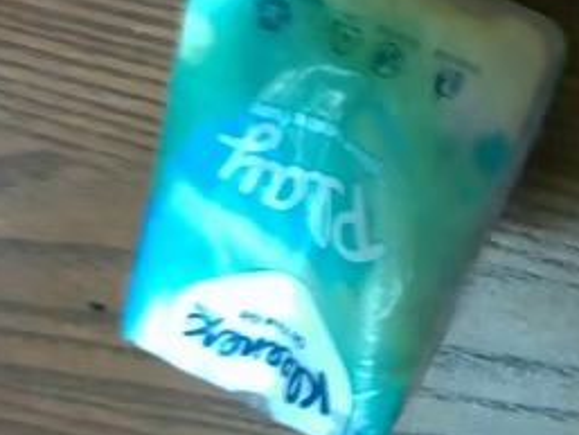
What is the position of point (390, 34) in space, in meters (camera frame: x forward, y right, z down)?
(0.090, 0.013, -0.023)

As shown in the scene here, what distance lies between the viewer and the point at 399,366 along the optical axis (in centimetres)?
10.6

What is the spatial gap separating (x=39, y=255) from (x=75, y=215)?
0.02m

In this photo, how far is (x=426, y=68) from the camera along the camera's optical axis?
9.0 cm

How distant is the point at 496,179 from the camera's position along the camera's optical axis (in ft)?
0.31

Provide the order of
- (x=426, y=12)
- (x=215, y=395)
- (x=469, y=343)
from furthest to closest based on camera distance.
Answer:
(x=215, y=395) → (x=469, y=343) → (x=426, y=12)

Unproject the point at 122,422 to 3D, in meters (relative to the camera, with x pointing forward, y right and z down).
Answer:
(0.180, -0.038, 0.048)

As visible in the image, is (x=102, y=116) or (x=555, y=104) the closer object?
(x=555, y=104)

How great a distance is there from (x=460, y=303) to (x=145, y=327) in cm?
5.5

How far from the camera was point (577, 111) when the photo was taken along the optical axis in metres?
0.11

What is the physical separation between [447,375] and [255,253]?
0.172 ft

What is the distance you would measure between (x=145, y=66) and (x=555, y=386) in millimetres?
97

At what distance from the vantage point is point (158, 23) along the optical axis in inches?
5.42

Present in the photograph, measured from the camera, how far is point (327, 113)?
9.6 cm

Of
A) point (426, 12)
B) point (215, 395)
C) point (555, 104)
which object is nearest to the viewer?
point (426, 12)

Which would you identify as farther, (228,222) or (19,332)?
(19,332)

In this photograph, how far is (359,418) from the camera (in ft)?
0.37

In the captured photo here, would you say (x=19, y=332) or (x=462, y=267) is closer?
(x=462, y=267)

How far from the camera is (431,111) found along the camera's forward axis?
91 mm

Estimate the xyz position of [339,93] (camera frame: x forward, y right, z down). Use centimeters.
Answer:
(9.4, 0.7, -1.6)

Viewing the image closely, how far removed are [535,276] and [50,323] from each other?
111 millimetres

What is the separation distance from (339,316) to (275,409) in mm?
23

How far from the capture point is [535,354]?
0.423ft
